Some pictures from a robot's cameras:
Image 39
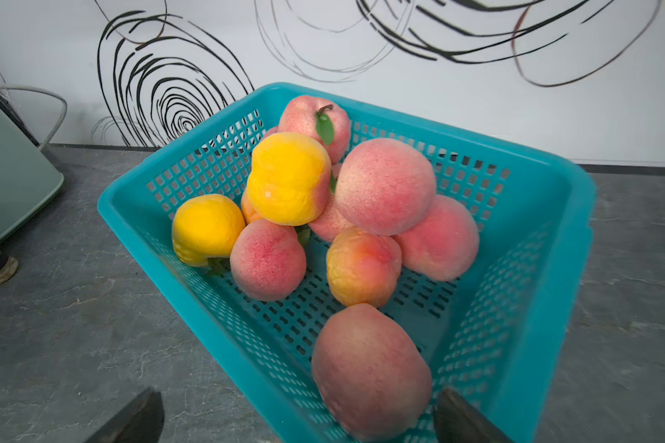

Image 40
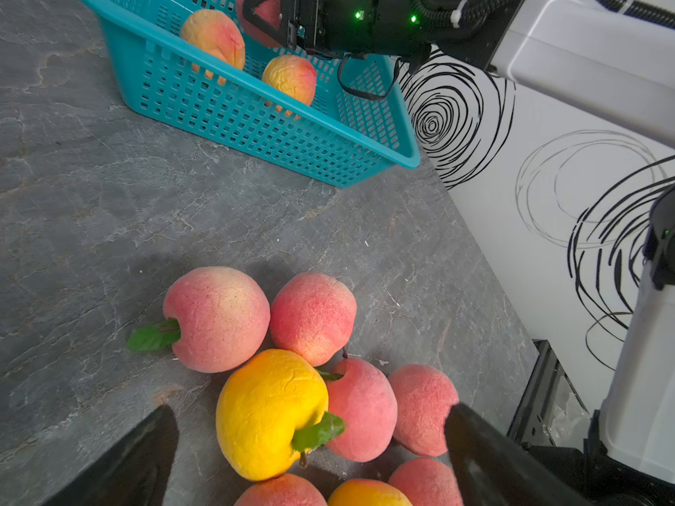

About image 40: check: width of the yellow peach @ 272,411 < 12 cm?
yes
